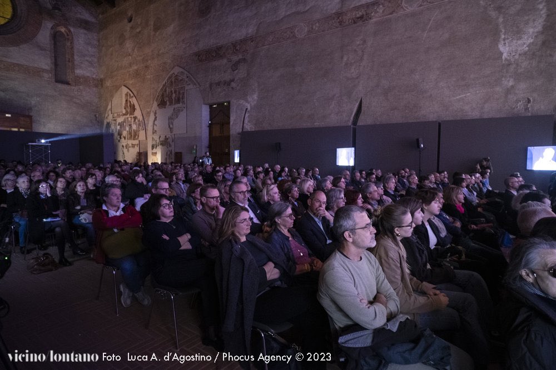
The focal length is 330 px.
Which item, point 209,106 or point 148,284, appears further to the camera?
point 209,106

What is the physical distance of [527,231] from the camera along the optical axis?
3.08m

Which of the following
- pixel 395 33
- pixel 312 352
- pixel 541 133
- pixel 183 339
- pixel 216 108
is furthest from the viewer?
pixel 216 108

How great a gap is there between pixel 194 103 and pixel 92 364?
17906 millimetres

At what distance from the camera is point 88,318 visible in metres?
3.36

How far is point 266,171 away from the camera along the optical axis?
36.5 ft

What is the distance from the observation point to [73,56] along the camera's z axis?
23.0 metres

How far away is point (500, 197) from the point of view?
8094 mm

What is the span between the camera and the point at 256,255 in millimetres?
2785

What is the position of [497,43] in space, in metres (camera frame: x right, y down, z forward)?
(7.23, -4.67, 10.80)

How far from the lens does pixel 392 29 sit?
1266cm

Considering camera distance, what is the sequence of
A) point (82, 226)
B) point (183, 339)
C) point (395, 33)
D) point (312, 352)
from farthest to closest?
1. point (395, 33)
2. point (82, 226)
3. point (183, 339)
4. point (312, 352)

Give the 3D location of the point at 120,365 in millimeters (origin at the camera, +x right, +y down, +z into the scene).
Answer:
(-1249, 1440, 2611)

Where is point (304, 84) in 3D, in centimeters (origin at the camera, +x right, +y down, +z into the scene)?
(123, -459, 1493)

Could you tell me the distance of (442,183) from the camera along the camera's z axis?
10.3 meters

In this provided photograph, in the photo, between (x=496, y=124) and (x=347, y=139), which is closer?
(x=496, y=124)

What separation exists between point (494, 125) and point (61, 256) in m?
12.4

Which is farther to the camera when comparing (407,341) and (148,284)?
(148,284)

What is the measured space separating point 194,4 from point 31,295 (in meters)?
18.9

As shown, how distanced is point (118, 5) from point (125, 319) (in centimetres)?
2573

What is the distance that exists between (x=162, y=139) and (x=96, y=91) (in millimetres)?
8277

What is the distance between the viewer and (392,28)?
12.7 meters

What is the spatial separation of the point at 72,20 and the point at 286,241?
88.4 feet
